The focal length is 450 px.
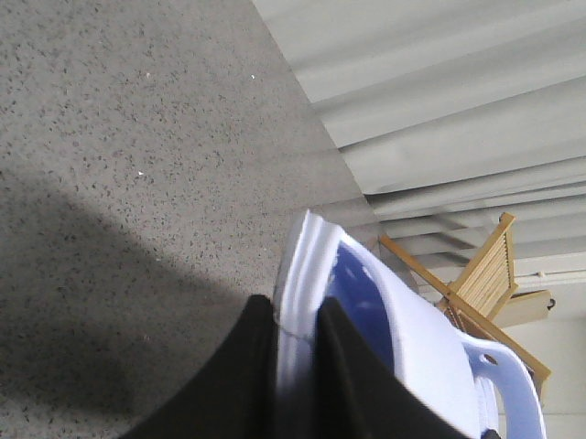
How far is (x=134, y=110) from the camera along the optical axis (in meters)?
0.320

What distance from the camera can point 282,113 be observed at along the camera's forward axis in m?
0.585

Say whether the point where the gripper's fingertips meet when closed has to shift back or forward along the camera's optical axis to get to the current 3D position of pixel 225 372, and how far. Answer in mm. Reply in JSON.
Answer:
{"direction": "back", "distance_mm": 39}

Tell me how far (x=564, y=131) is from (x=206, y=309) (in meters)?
0.684

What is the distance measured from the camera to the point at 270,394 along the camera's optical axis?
94 millimetres

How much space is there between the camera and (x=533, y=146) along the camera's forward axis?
0.794 m

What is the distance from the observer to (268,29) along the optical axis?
1.949 feet

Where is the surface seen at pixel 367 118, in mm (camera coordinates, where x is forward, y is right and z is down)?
(736, 121, -135)

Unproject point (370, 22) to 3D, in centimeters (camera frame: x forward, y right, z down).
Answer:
(60.0, 10.1, -23.7)

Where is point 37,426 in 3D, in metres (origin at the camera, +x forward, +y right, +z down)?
(0.219, -0.123, 0.109)

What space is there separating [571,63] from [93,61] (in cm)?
62.7

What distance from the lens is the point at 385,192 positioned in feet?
3.203

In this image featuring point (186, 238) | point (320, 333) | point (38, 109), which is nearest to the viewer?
point (320, 333)

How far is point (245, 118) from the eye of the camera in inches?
18.97

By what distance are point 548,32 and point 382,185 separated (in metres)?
0.404

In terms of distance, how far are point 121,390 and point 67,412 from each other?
38 mm

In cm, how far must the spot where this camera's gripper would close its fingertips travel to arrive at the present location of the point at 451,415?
7.5

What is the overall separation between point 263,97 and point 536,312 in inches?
54.61

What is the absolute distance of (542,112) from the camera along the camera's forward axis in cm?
73.1

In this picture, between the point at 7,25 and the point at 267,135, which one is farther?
the point at 267,135

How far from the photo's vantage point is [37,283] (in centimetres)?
23.1

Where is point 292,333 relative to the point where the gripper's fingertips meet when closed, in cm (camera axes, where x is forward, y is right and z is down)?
(-1.8, 0.0, -0.4)

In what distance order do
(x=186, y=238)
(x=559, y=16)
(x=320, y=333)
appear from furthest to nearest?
(x=559, y=16), (x=186, y=238), (x=320, y=333)

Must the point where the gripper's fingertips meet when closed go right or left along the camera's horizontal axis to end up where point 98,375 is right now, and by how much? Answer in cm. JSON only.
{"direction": "left", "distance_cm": 10.9}

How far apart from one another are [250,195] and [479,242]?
2.779ft

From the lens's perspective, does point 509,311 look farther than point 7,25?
Yes

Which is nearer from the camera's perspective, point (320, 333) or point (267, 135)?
point (320, 333)
